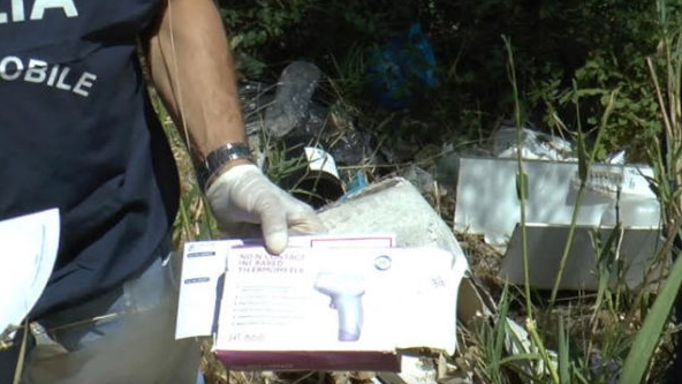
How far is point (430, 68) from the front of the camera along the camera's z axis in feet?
13.7

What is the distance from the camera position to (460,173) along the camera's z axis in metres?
3.65

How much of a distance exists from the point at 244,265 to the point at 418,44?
249 cm

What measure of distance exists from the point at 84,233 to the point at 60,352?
0.21 meters

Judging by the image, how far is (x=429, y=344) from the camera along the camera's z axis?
1.71 m

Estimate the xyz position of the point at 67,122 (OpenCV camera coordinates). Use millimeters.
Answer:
(-397, -100, 1903)

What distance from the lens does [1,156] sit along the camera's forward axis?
6.16 ft

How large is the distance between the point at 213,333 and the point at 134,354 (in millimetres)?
388

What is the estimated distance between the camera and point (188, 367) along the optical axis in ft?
7.57

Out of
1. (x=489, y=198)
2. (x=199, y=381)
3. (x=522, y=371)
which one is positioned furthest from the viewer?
(x=489, y=198)

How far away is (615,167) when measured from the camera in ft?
11.5

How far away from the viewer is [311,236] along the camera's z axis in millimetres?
1841

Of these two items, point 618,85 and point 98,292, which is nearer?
point 98,292

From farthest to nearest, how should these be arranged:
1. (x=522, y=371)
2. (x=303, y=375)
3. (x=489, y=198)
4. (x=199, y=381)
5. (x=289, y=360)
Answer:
1. (x=489, y=198)
2. (x=303, y=375)
3. (x=199, y=381)
4. (x=522, y=371)
5. (x=289, y=360)

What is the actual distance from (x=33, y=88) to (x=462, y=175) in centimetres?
194

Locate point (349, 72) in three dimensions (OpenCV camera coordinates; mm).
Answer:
(28, -385, 4186)

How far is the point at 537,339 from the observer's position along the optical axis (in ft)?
6.32

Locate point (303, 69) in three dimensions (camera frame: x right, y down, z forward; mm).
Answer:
(-120, -392, 4187)

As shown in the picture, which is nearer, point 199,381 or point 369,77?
point 199,381

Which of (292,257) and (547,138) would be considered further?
(547,138)

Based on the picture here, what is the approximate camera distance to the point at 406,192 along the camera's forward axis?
320 centimetres

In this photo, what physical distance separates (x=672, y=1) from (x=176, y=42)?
2360 mm

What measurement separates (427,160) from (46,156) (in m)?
2.16
